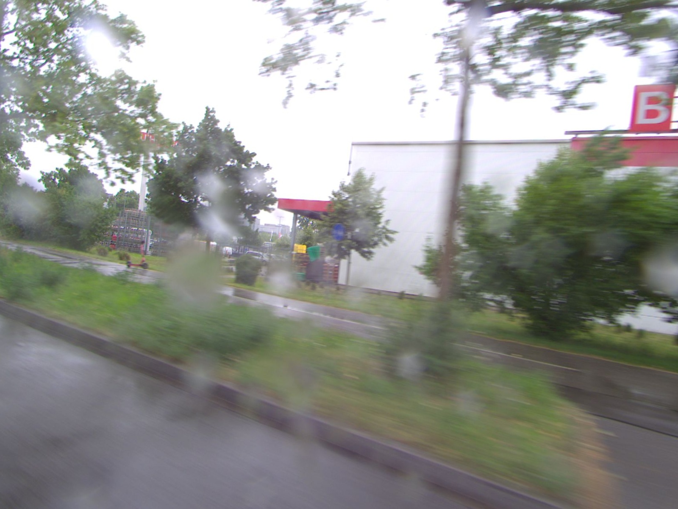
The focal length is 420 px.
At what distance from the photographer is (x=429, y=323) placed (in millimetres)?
5398

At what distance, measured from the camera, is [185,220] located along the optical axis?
27571mm

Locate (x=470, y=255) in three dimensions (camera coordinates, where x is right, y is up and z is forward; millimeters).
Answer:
(3788, -42, 12181)

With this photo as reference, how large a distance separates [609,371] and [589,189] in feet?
12.5

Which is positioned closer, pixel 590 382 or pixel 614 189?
pixel 590 382

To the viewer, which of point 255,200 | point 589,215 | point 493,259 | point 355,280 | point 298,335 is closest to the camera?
point 298,335

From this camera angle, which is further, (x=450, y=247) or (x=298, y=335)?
(x=298, y=335)

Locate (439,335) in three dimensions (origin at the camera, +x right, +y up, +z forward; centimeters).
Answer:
(127, -99, 529)

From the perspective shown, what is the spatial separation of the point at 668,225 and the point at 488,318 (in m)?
8.45

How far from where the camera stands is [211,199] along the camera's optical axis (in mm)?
28831

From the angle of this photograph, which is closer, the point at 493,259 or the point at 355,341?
the point at 355,341

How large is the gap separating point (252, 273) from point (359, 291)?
30.4 feet

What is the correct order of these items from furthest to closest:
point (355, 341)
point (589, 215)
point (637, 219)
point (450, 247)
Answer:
point (589, 215), point (637, 219), point (355, 341), point (450, 247)

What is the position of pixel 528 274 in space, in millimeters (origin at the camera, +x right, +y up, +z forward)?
(4627, -477, 10327)

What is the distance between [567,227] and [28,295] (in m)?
11.2

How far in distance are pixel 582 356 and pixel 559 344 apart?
0.91 meters

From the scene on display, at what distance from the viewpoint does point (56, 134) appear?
10800mm

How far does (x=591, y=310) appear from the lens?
9.65m

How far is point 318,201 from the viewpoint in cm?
3466

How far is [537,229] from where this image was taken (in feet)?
34.8

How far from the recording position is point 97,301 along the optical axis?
26.9 feet

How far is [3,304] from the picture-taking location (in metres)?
7.44

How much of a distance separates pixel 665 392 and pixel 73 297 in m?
10.8
